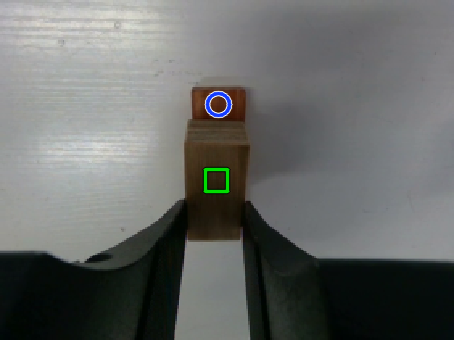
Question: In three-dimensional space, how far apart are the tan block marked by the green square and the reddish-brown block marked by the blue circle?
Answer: 1.8 in

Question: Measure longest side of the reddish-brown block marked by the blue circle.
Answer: 1.2 in

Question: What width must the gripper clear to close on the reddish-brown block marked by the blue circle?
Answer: 0.7 in

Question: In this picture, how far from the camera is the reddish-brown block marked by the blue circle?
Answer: 6.0 in

